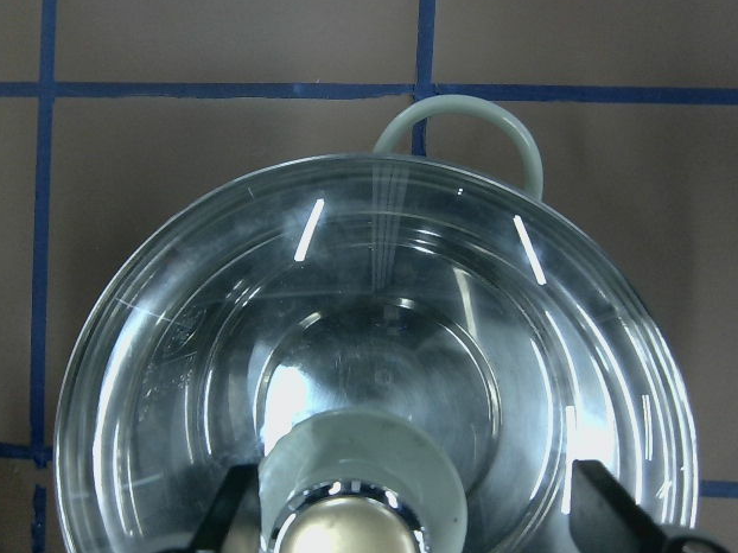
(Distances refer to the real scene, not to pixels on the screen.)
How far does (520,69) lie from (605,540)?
0.943 ft

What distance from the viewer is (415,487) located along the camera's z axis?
164mm

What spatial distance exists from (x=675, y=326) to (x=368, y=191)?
0.742ft

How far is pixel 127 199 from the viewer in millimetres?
355

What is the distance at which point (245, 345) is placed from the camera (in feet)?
0.94

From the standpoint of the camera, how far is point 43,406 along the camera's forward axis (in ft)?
1.18

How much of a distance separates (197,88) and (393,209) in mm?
196

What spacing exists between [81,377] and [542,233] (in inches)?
7.33

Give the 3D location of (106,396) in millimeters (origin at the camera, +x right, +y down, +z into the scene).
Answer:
(-105, 48, 221)

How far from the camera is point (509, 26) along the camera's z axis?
33.9 centimetres

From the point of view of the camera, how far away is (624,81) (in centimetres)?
33.4

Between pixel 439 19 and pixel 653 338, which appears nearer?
pixel 653 338

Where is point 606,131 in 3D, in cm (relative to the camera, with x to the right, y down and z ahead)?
(14.4, -8.8, 33.5)

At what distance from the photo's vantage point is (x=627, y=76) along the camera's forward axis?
1.096 feet

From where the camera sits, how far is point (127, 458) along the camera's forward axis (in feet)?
0.76

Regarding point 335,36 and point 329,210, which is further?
point 335,36

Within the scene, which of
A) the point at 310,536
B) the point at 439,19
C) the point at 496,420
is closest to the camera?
the point at 310,536

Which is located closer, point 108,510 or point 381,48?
point 108,510

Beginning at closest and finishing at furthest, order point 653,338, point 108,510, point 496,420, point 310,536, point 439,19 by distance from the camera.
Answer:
point 310,536, point 653,338, point 108,510, point 496,420, point 439,19

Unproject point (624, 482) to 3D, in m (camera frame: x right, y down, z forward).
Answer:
(0.100, 0.081, 0.215)

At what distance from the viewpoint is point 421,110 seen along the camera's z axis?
8.72 inches

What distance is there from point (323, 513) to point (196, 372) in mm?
141

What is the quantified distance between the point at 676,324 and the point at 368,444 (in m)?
0.25
